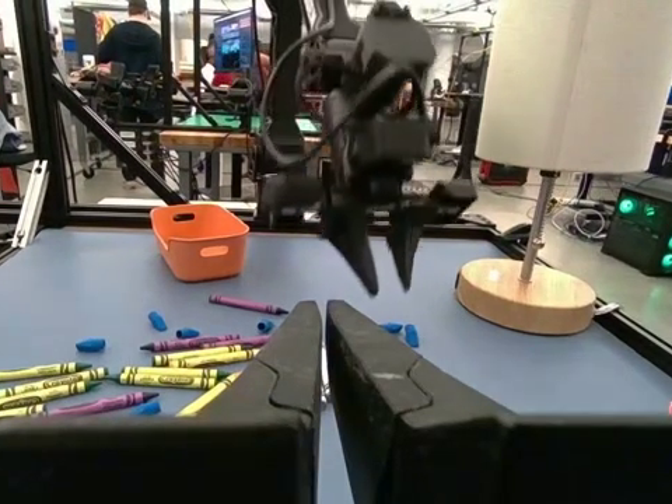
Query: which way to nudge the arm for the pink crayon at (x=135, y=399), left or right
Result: Left
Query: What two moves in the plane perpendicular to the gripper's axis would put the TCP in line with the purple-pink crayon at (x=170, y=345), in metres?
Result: Left 0.111m and down 0.172m
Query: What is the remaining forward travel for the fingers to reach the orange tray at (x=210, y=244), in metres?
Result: 0.414m
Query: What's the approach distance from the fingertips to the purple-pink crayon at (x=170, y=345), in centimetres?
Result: 26.4cm
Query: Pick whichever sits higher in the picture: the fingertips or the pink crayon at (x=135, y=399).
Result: The fingertips
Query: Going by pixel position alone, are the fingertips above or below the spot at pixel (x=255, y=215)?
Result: Below
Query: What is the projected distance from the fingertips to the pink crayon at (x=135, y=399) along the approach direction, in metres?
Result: 0.188m
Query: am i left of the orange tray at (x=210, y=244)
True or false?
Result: False
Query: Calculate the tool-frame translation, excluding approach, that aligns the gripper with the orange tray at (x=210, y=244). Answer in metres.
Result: Left 0.093m and down 0.128m
